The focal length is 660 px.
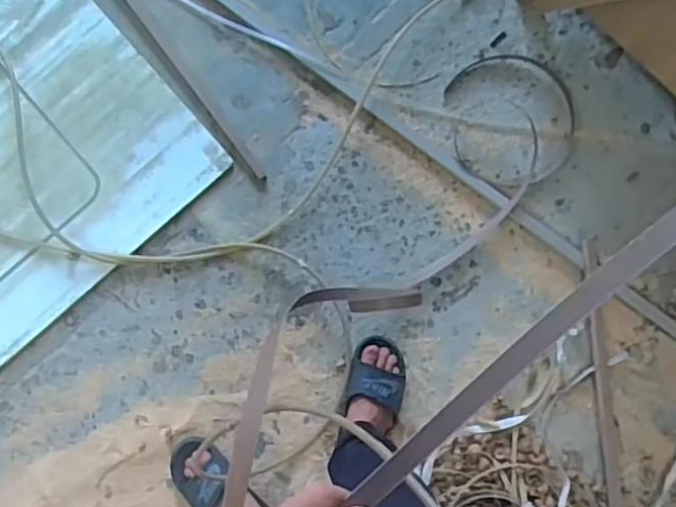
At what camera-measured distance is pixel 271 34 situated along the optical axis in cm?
139.5

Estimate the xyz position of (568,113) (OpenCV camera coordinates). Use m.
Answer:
(0.475, -0.288, 1.433)

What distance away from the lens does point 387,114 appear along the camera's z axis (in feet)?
4.555

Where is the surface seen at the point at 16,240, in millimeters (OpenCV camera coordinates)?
(-663, -27, 1317)

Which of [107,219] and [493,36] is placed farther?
[493,36]

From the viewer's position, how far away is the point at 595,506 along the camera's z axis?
1367 mm

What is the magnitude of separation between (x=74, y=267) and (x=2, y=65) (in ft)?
1.448

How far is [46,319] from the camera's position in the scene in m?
1.296

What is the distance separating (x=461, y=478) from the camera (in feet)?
4.424

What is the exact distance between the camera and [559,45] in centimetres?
144.0

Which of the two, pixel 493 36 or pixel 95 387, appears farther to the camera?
pixel 493 36

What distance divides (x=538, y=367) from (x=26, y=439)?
1.057 m

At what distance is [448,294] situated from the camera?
1.391 m

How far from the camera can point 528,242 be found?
1.408 m

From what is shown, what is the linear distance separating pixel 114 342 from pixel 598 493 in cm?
103.0

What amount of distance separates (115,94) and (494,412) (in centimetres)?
102.5

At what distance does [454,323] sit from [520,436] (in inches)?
10.35

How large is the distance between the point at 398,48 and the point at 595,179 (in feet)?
1.623

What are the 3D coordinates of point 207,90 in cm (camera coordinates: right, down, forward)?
(-27.4, -34.0, 138.0)

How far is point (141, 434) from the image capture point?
1310 mm
